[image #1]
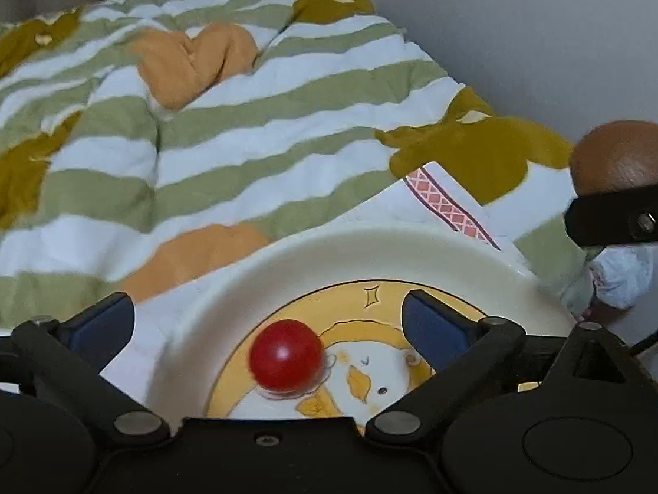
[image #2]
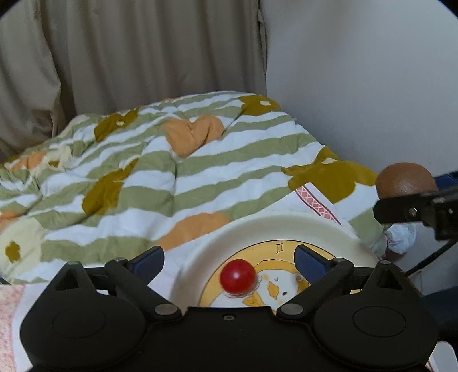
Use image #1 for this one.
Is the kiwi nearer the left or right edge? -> right
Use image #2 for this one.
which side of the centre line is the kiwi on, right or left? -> right
